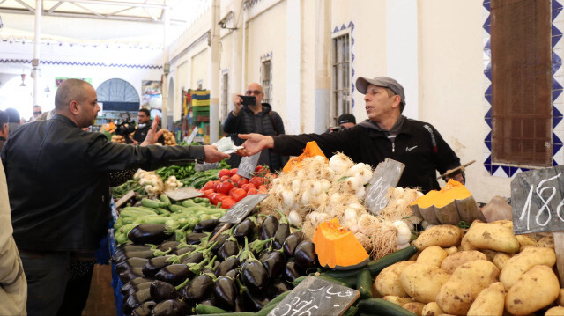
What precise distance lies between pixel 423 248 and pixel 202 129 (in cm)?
1231

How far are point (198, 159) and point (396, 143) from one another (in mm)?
1433

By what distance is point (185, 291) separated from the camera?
1845 mm

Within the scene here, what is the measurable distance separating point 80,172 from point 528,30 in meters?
3.85

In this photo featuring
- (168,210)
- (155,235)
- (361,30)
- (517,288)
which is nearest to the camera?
(517,288)

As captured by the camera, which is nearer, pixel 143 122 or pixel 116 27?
pixel 143 122

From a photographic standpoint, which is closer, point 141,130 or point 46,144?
point 46,144

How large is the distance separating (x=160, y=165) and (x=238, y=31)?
976 centimetres

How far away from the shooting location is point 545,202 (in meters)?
1.40

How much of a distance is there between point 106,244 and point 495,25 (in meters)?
4.02

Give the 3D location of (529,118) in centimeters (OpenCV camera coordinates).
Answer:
(224, -36, 410)

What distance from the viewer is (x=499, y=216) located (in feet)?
5.98

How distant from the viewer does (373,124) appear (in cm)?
330

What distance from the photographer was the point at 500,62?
14.1 feet

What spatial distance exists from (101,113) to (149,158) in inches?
958

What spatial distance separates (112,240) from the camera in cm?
314

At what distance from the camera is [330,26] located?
23.7 ft

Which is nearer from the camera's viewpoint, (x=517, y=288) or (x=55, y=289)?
(x=517, y=288)

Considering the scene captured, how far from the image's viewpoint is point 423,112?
17.7ft

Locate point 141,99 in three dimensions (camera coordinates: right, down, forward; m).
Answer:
(-7.86, -3.30, 25.36)

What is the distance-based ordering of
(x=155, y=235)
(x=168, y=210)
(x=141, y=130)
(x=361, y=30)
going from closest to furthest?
(x=155, y=235)
(x=168, y=210)
(x=361, y=30)
(x=141, y=130)

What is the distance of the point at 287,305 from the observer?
148 centimetres

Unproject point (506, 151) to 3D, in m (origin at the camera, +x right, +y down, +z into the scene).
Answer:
(2.16, -0.06, 4.36)
